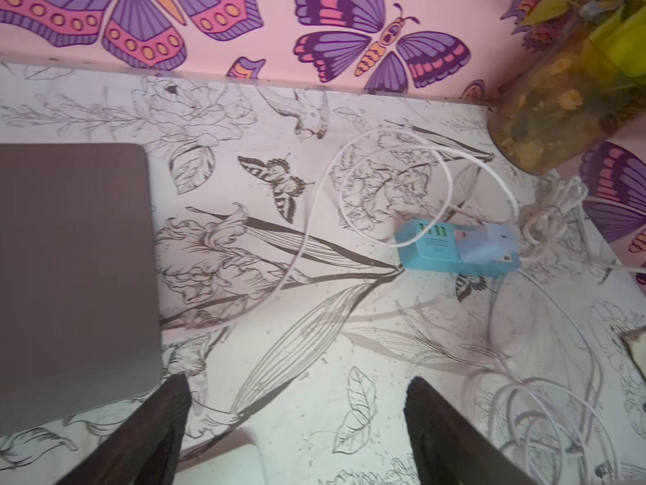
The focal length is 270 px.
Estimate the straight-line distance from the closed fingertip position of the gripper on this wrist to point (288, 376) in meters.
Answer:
0.16

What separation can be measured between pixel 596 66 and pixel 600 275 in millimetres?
297

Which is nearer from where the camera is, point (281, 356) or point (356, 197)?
point (281, 356)

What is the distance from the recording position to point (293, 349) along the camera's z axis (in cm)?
24.9

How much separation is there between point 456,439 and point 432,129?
1.637 feet

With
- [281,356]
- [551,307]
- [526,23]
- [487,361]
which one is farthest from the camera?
[526,23]

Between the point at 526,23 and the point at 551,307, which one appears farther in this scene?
the point at 526,23

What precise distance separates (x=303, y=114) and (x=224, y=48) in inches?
5.13

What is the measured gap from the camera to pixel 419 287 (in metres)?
0.33

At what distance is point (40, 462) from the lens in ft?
0.52

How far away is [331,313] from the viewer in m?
0.28

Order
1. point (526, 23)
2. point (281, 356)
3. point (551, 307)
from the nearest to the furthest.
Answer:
1. point (281, 356)
2. point (551, 307)
3. point (526, 23)

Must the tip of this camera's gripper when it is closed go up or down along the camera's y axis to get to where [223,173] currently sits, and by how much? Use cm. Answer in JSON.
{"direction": "up", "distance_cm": 12.2}

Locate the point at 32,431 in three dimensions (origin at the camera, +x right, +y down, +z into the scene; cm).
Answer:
(-19.0, 11.7, 16.3)

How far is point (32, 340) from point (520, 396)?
17.89 inches

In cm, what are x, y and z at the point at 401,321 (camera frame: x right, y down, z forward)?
(8.4, 8.0, 30.5)

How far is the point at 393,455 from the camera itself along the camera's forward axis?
246 millimetres

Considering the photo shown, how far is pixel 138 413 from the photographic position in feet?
0.23

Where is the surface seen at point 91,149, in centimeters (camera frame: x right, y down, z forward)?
(-21.9, -8.3, 23.7)

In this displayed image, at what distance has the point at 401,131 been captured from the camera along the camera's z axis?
446mm

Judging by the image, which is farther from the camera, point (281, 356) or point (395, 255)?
point (395, 255)

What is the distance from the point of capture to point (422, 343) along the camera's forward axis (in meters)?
0.30

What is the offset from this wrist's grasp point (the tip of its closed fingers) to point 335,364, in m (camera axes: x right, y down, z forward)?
(0.018, 0.058, 0.162)

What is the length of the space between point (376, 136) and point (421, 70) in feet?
0.61

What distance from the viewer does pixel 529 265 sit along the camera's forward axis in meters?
0.43

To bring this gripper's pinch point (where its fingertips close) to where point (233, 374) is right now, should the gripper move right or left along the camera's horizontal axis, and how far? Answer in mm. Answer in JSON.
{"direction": "left", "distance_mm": 67}

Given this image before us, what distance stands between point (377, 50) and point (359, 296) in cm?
37.2
